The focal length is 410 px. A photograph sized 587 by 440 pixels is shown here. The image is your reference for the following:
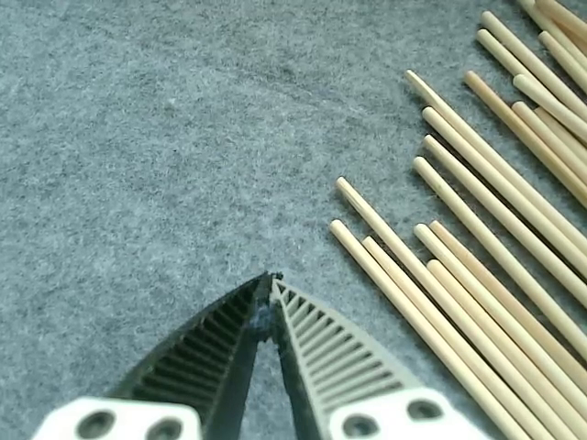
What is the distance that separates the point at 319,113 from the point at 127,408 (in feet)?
0.501

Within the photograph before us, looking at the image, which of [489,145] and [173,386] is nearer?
[173,386]

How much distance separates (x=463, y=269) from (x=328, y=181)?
0.211 ft

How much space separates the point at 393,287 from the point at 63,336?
127 mm

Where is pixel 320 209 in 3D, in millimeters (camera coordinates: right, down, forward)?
(11, -5, 175)

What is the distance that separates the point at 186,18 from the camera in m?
0.224

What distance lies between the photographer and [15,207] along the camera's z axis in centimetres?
18.5

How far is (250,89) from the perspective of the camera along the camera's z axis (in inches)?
7.97

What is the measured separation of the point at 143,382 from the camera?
0.081 m

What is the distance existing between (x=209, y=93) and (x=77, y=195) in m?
0.078

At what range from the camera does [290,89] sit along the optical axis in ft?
0.658

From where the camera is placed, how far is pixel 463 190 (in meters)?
0.172

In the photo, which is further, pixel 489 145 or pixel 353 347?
pixel 489 145

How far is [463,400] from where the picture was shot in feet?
0.469

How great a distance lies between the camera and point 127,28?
8.87 inches

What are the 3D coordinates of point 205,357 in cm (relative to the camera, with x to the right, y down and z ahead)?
(-1.9, 3.0, 9.1)

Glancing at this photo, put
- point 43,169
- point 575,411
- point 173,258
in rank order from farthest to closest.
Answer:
point 43,169 > point 173,258 > point 575,411

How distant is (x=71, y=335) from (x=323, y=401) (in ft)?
0.402

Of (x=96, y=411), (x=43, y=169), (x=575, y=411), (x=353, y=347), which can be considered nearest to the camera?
(x=96, y=411)

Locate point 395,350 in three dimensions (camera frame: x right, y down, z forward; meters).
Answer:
(0.037, 0.046, 0.150)

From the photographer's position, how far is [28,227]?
180 millimetres

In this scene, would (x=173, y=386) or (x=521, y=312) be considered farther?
(x=521, y=312)

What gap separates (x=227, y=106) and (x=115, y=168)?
0.194 ft
